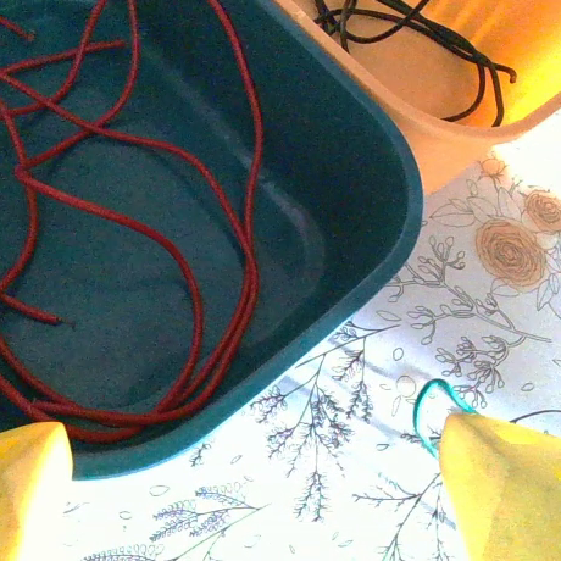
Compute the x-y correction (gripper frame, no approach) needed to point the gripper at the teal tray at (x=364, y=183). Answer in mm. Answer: Move the gripper 42 millimeters right and 23 millimeters up.
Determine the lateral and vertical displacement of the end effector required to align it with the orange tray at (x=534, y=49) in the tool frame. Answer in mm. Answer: It's 155 millimeters right and 68 millimeters up.
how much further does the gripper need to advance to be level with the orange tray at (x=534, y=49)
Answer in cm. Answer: Around 21.4 centimeters forward.
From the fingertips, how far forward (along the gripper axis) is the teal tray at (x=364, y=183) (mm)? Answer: 105 millimeters from the fingertips.
